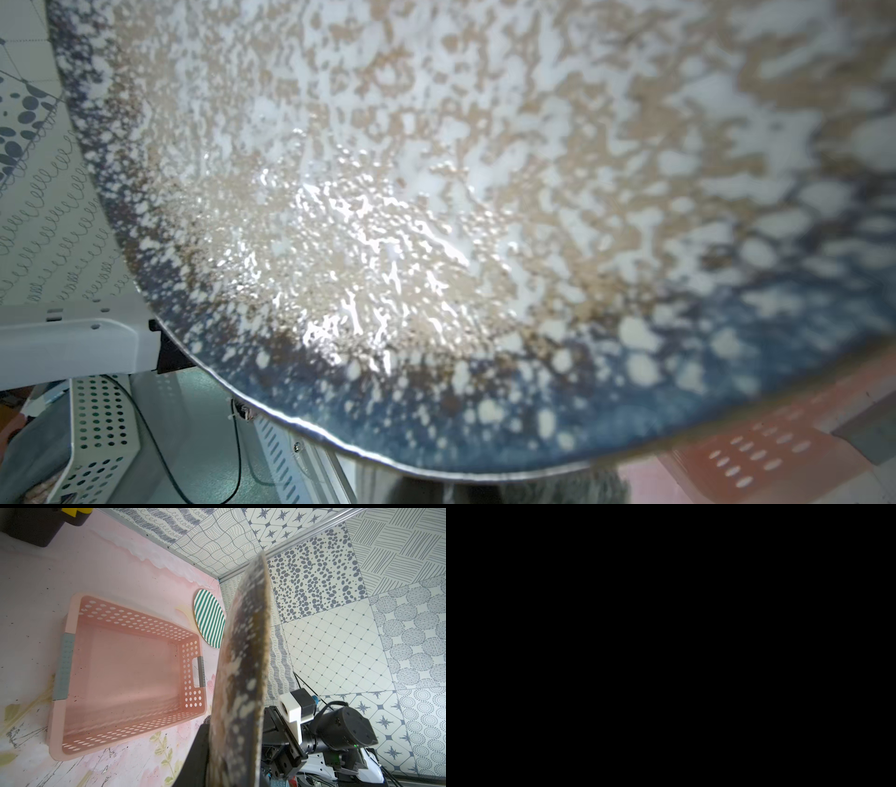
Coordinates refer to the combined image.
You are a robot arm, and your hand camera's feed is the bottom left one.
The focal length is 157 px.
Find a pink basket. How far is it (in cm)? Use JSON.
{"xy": [126, 671], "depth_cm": 33.8}
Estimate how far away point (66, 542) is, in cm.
30.1
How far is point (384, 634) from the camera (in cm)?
60.6
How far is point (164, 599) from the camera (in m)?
0.488
